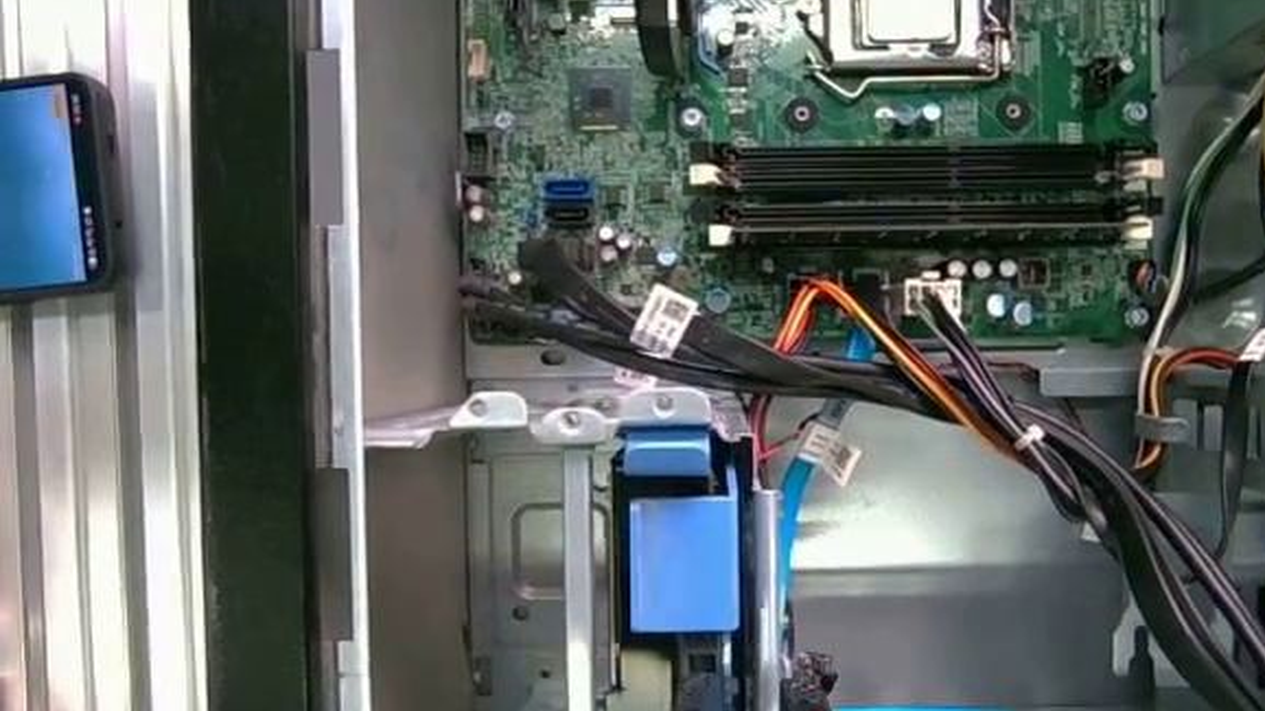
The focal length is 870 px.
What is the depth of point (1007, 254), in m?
0.301
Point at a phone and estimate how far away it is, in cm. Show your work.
Position in the image: (44, 189)
Edge pixels: (62, 73), (62, 294)
Apparent size = 294 - 73 = 221 px
Physical size ≈ 8.0 cm
Distance from the camera = focal length × physical size / apparent size = 870 × 8.0 / 221 = 31.5 cm
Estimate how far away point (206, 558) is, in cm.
15.2
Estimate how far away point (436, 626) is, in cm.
27.6
